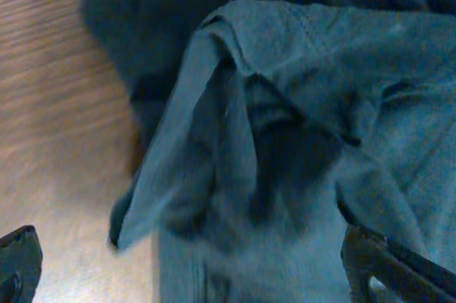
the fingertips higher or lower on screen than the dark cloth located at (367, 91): lower
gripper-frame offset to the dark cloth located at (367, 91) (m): right 0.078, up 0.027, forward 0.061
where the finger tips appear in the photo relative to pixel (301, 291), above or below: above
